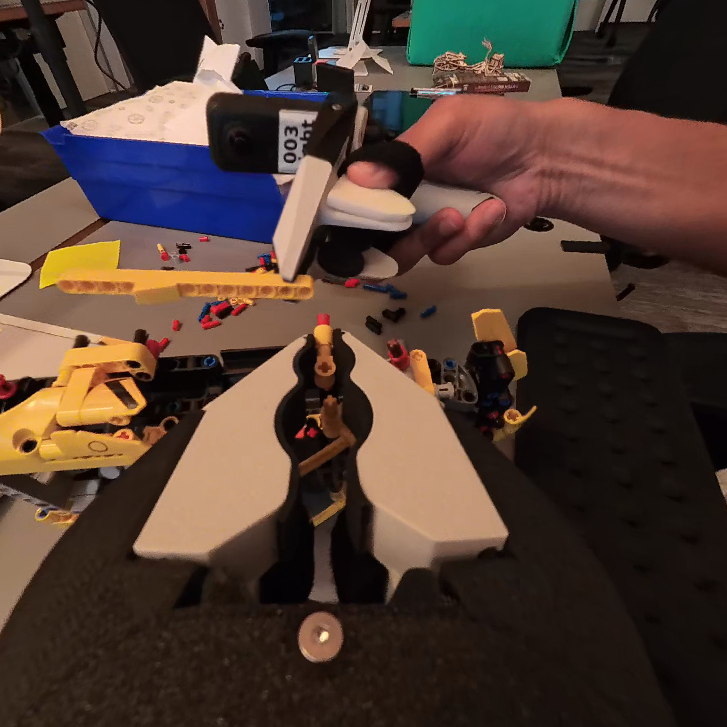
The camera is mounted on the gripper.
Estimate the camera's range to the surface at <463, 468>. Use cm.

I'd say 8.1 cm.

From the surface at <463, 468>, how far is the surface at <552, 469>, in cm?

Somewhere around 16.8 cm.

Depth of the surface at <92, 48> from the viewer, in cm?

About 355.9 cm from the camera.

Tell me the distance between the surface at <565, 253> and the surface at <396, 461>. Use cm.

Roughly 41.1 cm in a straight line.

